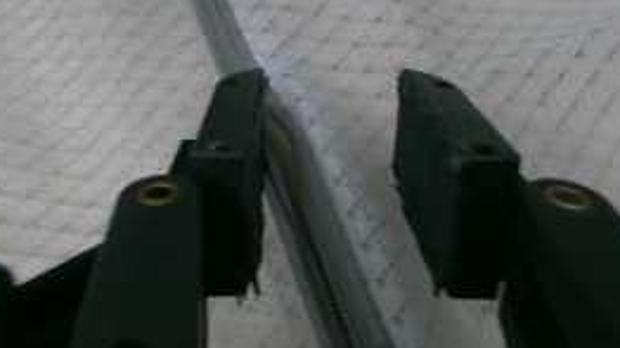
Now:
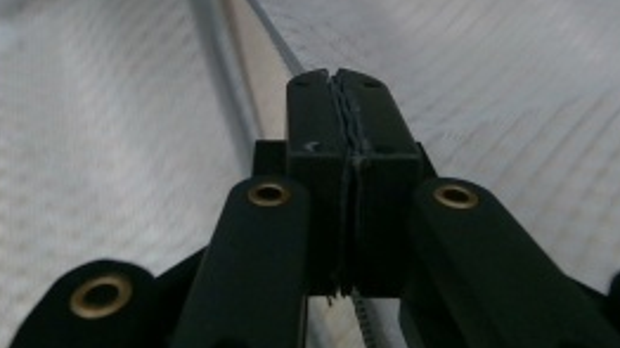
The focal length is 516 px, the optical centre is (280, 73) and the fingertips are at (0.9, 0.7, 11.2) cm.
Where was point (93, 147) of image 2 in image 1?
[47, 88]
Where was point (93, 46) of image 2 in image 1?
out of view
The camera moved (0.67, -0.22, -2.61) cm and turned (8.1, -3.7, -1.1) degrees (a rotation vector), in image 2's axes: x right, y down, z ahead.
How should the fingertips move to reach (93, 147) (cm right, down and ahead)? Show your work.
Same point in image 1: (47, 88)
Lens distortion: small
Without the rotation = (47, 88) rotated by (-8.1, 3.7, 1.1) degrees = (82, 156)
Shift in x = 82 − 93 = -11 px
Pixels from centre = 82 − 280 = -198 px
Depth = (focal length × move right − pixels from centre × move ahead) ÷ shift = (516 × 0.67 − (-198) × (-2.61)) ÷ (-11) = (345.72 − 516.78) ÷ (-11) = -171.06 ÷ (-11) = 15.6 cm
Right of the camera = (x − centre x) × depth ÷ focal length = (93 − 280) × 15.6 ÷ 516 = -5.7 cm
Down from the camera = (y − centre y) × depth ÷ focal length = (147 − 73) × 15.6 ÷ 516 = 2.2 cm
Offset = (right, down, depth) − fingertips = (-5.7, 2.2, 15.6) − (0.9, 0.7, 11.2) = (-6.6, 1.5, 4.4) cm
Between the fingers? no
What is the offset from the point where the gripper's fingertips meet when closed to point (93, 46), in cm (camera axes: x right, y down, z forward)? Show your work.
Same point in image 1: out of view, so can't triangulate
Estimated depth ≈ 17.9 cm
Right of the camera = (x − centre x) × depth ÷ focal length = (93 − 280) × 17.9 ÷ 516 = -6.5 cm
Down from the camera = (y − centre y) × depth ÷ focal length = (46 − 73) × 17.9 ÷ 516 = -0.9 cm
Offset = (right, down, depth) − fingertips = (-6.5, -0.9, 17.9) − (0.9, 0.7, 11.2) = (-7.4, -1.6, 6.7) cm
Between the fingers? no
